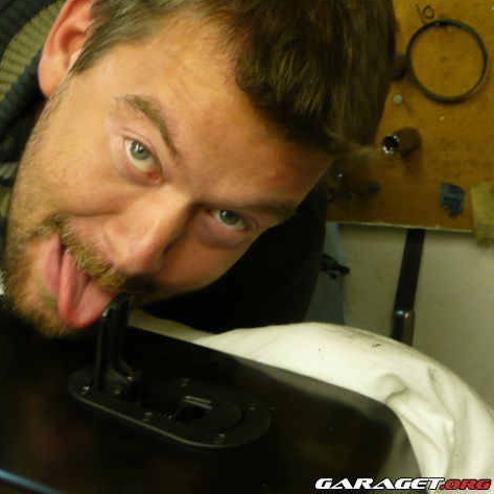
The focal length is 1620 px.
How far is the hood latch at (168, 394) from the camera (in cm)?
89.4
